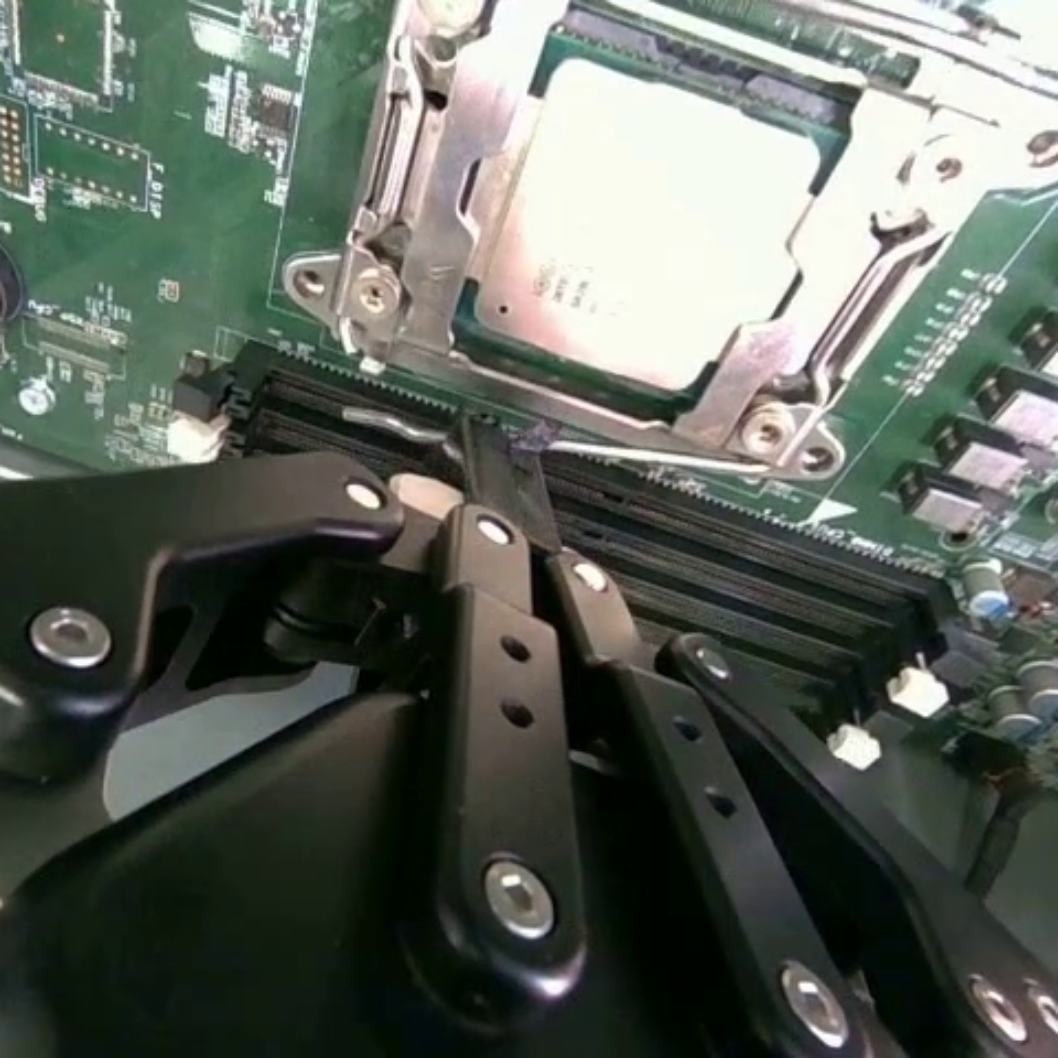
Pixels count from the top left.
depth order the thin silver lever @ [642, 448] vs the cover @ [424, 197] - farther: The thin silver lever
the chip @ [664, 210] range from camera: 12.4 centimetres
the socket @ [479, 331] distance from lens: 14.7 centimetres
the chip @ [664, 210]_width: 4.3 centimetres
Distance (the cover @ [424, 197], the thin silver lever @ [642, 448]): 6.1 centimetres
